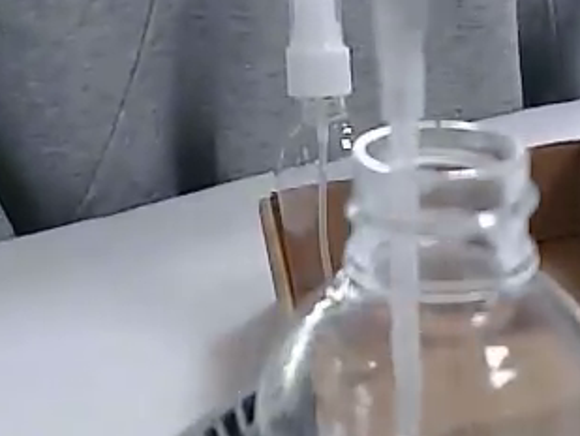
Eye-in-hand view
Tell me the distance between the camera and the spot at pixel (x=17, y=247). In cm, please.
51.9 cm
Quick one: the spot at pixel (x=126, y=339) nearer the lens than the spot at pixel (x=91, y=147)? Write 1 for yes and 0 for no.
1
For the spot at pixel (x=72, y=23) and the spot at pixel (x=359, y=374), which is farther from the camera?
the spot at pixel (x=72, y=23)
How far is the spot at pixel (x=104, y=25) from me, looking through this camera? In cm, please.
47.8 cm
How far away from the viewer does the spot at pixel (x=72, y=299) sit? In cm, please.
45.9 cm
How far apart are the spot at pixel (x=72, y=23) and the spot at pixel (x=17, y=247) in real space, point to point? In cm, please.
13.5 cm
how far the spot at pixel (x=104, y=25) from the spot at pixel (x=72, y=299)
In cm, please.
14.8 cm
